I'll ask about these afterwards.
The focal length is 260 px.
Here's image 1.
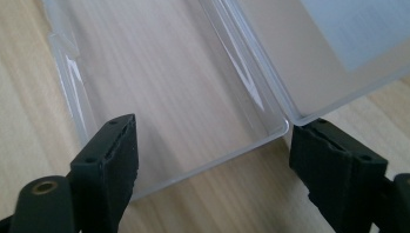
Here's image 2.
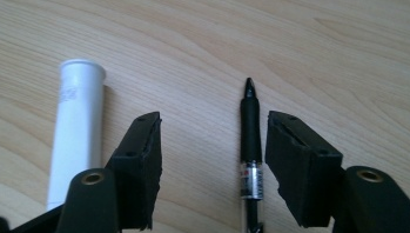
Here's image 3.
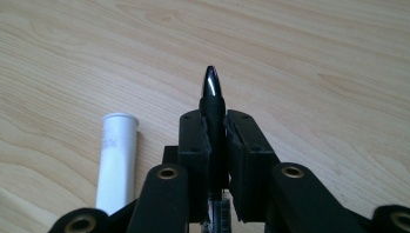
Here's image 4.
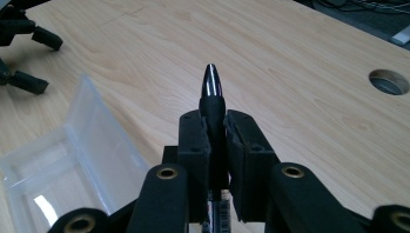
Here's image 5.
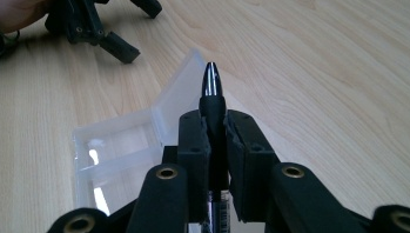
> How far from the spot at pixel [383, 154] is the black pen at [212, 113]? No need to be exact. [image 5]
20 cm
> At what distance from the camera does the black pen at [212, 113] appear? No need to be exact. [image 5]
10 cm
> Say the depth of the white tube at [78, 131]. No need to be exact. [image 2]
13 cm
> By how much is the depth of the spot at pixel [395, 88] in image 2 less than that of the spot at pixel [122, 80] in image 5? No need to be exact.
11 cm
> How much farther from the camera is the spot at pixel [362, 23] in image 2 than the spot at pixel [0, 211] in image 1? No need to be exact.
9 cm
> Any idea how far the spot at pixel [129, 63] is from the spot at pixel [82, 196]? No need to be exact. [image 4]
20 cm
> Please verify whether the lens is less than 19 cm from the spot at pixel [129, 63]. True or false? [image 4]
False
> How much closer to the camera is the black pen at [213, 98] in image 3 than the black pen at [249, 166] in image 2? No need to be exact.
3 cm
